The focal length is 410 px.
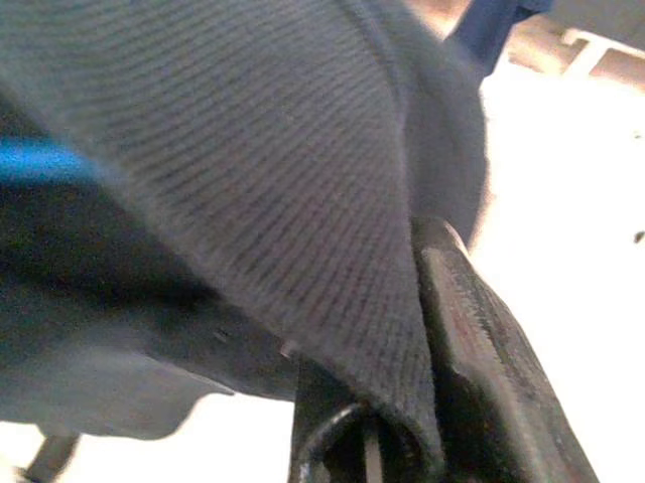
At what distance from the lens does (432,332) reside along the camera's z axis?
0.197 feet

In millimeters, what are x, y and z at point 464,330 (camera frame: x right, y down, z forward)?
(20, 13, 58)

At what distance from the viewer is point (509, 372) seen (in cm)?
5.5

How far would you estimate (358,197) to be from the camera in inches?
2.41

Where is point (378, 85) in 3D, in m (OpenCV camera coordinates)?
(0.010, -0.027, 0.073)

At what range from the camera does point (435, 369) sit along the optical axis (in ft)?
0.193

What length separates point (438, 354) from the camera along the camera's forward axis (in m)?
0.059

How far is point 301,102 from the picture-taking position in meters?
0.063

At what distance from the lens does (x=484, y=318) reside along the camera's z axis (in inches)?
2.33

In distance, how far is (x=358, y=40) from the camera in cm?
7.3

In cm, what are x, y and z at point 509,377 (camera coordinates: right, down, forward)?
(2.5, 1.9, 5.5)

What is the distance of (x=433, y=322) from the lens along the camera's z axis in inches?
2.37
